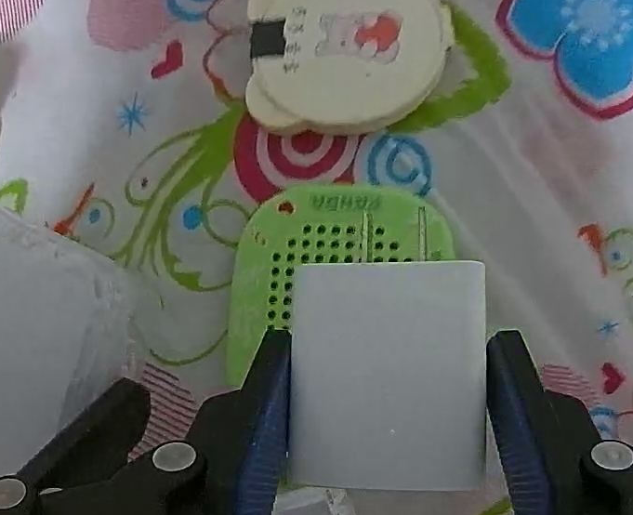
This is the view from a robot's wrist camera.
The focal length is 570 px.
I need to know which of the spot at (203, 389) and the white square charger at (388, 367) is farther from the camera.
spot at (203, 389)

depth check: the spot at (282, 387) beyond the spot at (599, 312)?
no

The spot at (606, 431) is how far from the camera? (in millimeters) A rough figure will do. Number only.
160

